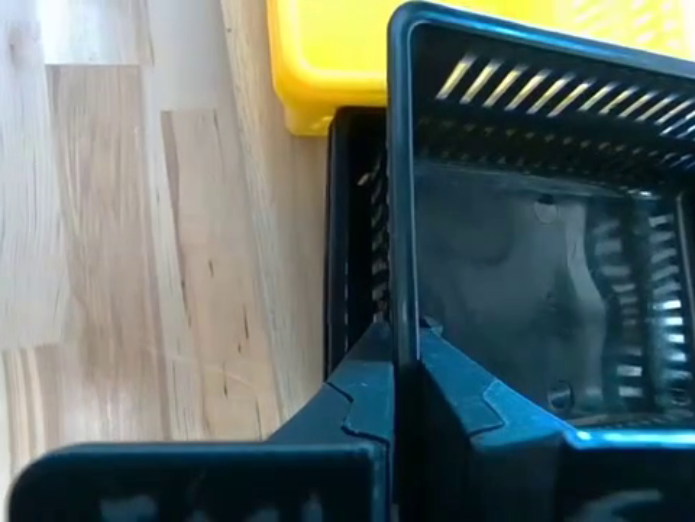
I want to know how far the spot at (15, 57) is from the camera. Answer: Close to 19.7 centimetres.
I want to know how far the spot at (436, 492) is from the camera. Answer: Close to 7.5 centimetres.
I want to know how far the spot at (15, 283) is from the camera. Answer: Close to 19.2 centimetres.
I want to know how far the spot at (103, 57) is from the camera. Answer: Close to 20.8 centimetres.
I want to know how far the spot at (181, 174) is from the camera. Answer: Close to 21.5 centimetres.
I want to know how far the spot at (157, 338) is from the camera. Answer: Close to 20.8 centimetres.
